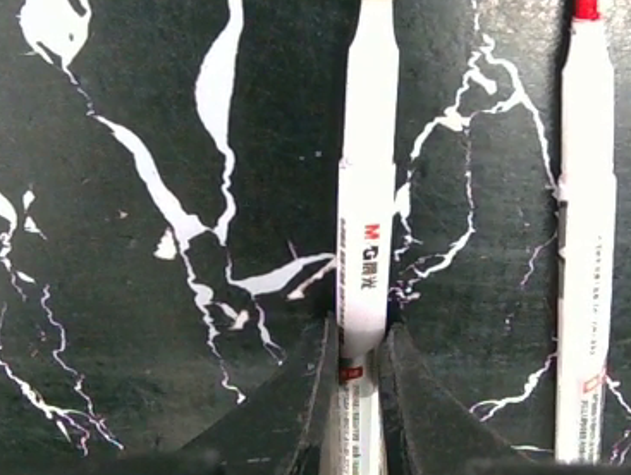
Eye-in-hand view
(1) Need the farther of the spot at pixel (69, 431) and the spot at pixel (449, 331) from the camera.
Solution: The spot at pixel (69, 431).
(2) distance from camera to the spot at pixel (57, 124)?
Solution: 124 mm.
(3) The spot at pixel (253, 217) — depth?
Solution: 133 mm.
